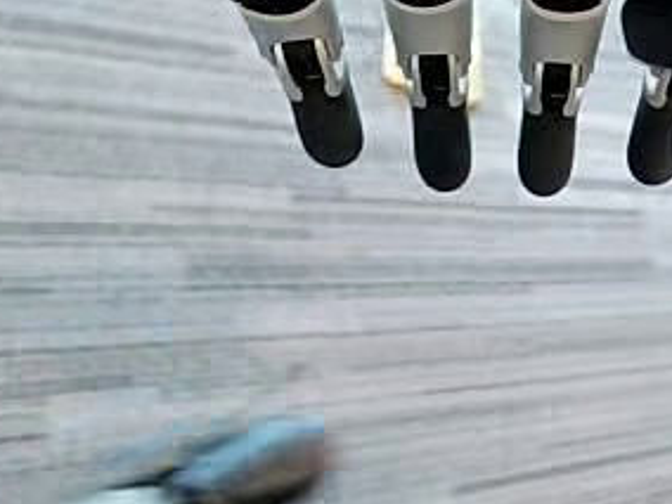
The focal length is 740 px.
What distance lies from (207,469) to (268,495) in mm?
63

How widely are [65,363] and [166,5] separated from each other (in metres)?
0.312

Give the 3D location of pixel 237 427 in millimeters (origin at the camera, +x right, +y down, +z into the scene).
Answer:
(-77, 143, 621)

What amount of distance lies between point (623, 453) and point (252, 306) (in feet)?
1.373

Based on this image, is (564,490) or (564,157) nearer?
(564,157)

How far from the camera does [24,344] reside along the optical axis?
591 millimetres

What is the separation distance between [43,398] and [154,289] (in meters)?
0.111

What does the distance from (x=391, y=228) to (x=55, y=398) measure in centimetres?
31.2

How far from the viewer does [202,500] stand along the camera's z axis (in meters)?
0.558

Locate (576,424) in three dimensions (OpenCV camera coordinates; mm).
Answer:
(248, 179, 725)

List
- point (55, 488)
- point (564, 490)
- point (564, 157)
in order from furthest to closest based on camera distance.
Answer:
point (564, 490) > point (55, 488) > point (564, 157)

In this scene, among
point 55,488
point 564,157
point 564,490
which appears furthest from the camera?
point 564,490

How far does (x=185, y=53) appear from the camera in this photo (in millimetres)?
689

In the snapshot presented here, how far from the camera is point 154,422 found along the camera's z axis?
1.973ft

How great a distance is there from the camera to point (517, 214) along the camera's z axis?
769 mm

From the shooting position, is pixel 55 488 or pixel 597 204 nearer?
pixel 55 488

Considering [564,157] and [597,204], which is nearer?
[564,157]

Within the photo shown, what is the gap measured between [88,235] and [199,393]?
0.147 m

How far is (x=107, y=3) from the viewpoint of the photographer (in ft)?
2.227

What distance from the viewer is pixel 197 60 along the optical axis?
692 mm

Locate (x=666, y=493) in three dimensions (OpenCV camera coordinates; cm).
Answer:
(36.1, 26.5, 74.2)

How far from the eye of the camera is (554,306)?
75.6cm

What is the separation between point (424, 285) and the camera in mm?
709
